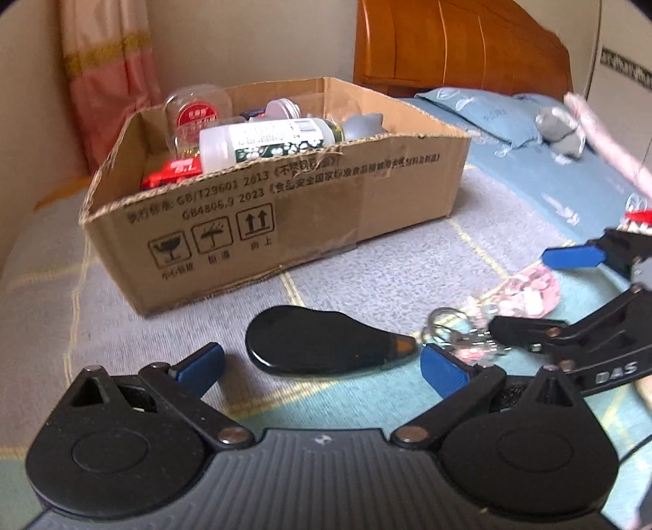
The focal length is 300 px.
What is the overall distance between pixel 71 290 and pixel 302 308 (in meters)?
0.181

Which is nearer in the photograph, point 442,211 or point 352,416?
point 352,416

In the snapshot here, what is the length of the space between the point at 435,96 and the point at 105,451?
1166mm

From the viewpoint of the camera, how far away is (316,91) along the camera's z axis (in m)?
0.347

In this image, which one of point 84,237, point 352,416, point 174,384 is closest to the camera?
point 174,384

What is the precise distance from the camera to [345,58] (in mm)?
949

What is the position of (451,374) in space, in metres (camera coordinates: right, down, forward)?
(0.050, 0.039, 0.107)

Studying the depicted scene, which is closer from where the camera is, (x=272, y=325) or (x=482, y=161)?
(x=272, y=325)

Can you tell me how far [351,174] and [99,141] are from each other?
0.745 meters

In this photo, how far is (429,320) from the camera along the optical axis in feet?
0.562

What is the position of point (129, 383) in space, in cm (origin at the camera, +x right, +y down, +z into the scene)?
(-6.3, 3.6, 8.0)

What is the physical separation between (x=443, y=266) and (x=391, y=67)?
98.2 cm

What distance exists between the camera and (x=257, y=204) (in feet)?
0.492

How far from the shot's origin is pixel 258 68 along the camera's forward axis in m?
0.865

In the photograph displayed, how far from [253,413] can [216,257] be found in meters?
0.084

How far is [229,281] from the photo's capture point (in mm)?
177

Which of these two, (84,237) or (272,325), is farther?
(84,237)

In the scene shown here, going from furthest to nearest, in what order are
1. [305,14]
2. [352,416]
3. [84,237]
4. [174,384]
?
[305,14], [84,237], [352,416], [174,384]

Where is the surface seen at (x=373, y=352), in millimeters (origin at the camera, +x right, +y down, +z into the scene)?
(25, 38, 144)

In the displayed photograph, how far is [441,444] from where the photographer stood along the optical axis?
6.0 cm

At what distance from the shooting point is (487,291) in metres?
0.188

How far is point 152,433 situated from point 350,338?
0.108 meters

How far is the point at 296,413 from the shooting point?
133 mm
